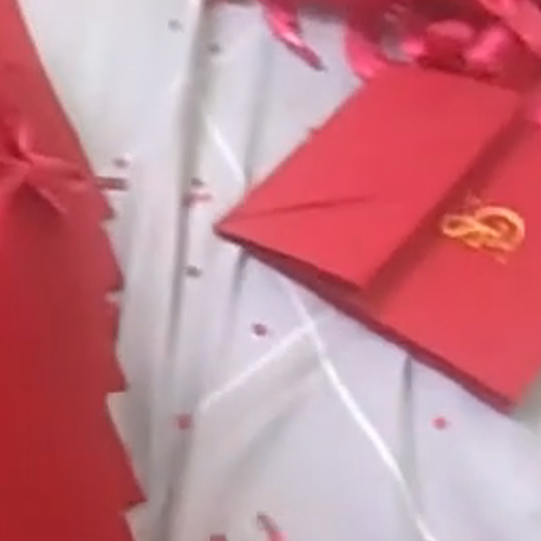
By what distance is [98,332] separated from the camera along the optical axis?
1.428 ft

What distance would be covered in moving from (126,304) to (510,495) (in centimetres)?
15.9

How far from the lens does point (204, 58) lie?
572mm

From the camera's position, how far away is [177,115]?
526 mm

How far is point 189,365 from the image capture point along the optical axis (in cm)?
44.1

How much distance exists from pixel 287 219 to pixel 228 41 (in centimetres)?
12.9

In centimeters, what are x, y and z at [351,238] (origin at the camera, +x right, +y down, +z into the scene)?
(3.3, -1.3, 48.4)

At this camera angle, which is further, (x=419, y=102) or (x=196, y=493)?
(x=419, y=102)

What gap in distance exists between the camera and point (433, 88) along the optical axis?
1.809 feet

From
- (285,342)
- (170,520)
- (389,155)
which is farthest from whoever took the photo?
(389,155)

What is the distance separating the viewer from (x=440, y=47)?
55.7 cm

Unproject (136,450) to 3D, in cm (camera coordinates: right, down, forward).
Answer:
(-4.7, 6.4, 41.6)

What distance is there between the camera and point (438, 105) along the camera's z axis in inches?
21.43

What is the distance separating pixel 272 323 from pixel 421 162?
108 mm

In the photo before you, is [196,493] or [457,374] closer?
[196,493]

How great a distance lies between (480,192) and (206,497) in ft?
0.63

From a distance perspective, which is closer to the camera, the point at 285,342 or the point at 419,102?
the point at 285,342

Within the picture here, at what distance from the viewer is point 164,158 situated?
0.51 m

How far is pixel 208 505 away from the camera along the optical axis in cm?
39.7

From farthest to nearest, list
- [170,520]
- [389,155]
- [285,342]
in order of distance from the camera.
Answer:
[389,155] > [285,342] > [170,520]

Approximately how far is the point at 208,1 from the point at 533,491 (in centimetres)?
30.2

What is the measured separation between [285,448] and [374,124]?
0.18 m

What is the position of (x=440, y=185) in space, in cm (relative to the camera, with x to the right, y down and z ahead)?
(7.1, -3.6, 50.5)
